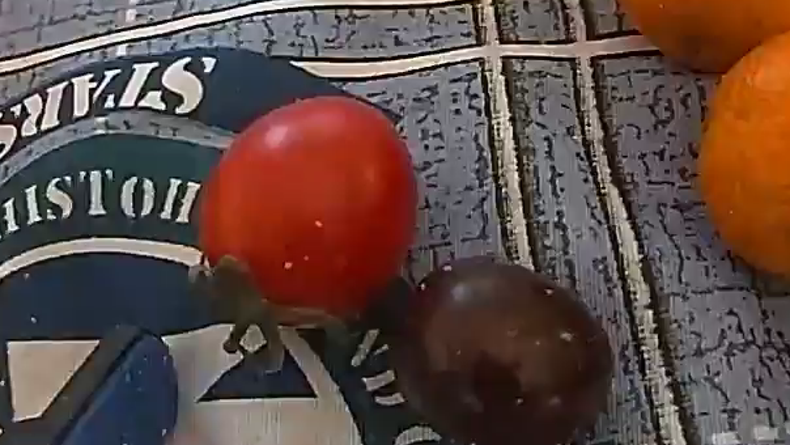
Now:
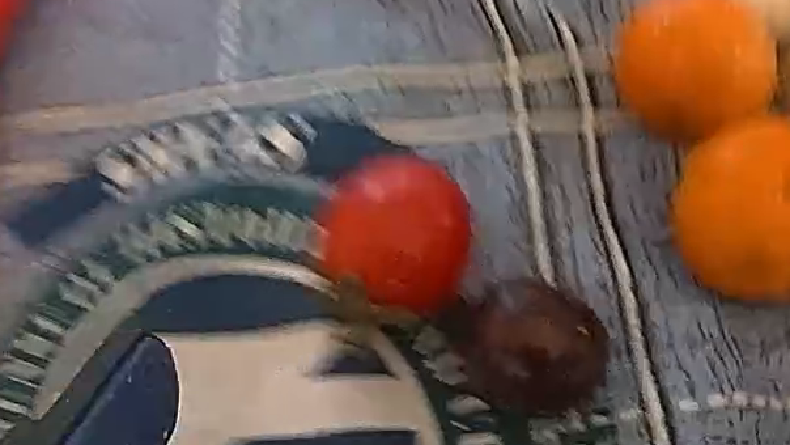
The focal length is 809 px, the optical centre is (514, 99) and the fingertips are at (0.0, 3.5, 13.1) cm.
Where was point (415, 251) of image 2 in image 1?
[327, 225]
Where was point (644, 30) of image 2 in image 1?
out of view
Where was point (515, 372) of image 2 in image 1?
[465, 393]
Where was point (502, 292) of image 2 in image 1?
[453, 281]
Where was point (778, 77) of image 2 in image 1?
out of view
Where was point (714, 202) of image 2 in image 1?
[756, 144]
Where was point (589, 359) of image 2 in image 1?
[577, 374]
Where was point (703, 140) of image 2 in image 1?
[736, 63]
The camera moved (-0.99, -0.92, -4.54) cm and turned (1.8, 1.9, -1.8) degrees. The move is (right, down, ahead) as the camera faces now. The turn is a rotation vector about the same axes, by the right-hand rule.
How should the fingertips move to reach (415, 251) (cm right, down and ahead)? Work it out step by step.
Same point in image 1: (327, 225)
Lens distortion: small
Corrected for the turn = (327, 225) rotated by (-1.8, -1.9, 1.8) degrees = (293, 246)
Parallax in x = 293 - 415 = -122 px
Pixels from centre = 293 - 514 = -221 px
Depth = (focal length * move right - pixels from centre * move ahead) / parallax = (809 * (-0.99) - (-221) * (-4.54)) / (-122) = (-800.91 - 1003.34) / (-122) = -1804.25 / (-122) = 14.8 cm
Right of the camera = (x - centre x) * depth / focal length = (415 - 514) * 14.8 / 809 = -1.8 cm
Down from the camera = (y - centre y) * depth / focal length = (251 - 99) * 14.8 / 809 = 2.8 cm
Offset = (right, down, depth) - fingertips = (-1.8, 2.8, 14.8) - (0.0, 3.5, 13.1) = (-1.8, -0.7, 1.7) cm
Between the fingers? no
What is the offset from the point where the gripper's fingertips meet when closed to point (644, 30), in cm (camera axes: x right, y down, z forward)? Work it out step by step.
Same point in image 1: out of view, so can't triangulate
Depth ≈ 17.0 cm
Right of the camera = (x - centre x) * depth / focal length = (644 - 514) * 17.0 / 809 = 2.7 cm
Down from the camera = (y - centre y) * depth / focal length = (30 - 99) * 17.0 / 809 = -1.4 cm
Offset = (right, down, depth) - fingertips = (2.7, -1.4, 17.0) - (0.0, 3.5, 13.1) = (2.7, -4.9, 3.9) cm
Between the fingers? no
